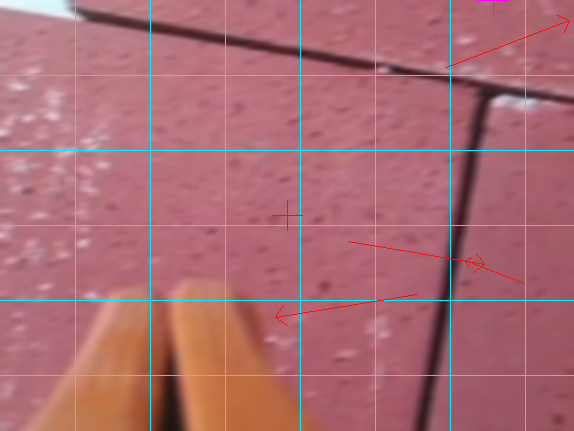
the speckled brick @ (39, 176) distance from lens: 299 millimetres
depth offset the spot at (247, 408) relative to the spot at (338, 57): -191 millimetres
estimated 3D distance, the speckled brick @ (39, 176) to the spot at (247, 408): 221 millimetres
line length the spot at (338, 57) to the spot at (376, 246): 52 millimetres
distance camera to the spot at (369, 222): 273 millimetres
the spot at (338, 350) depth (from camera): 273 millimetres
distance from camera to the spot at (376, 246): 272 millimetres
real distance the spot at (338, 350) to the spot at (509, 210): 56 millimetres
